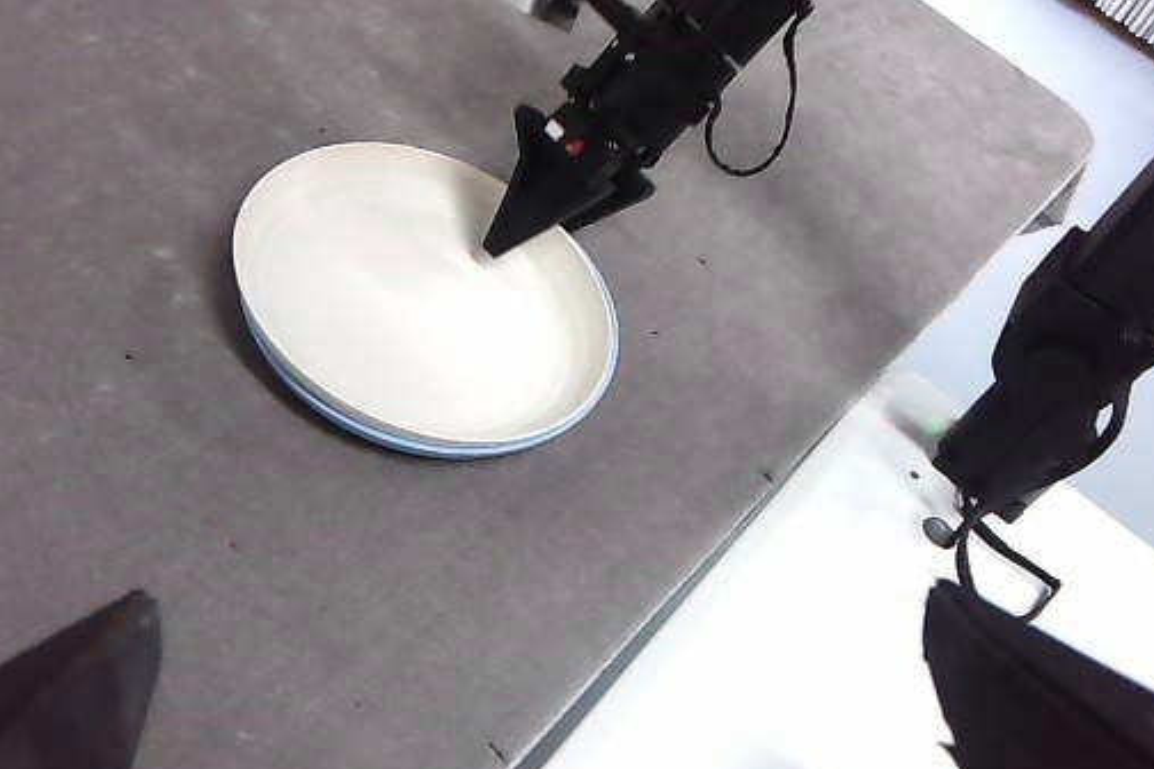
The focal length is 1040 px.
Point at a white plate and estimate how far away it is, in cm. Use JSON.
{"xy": [445, 351], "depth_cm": 54.0}
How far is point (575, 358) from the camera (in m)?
0.556
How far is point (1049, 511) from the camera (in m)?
0.606
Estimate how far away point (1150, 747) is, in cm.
8.3
